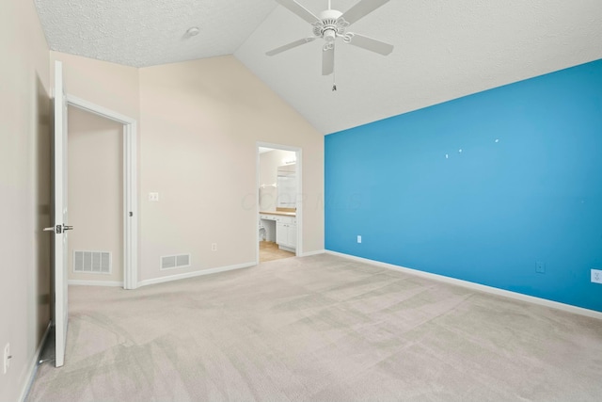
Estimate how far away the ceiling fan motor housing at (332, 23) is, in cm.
183.7
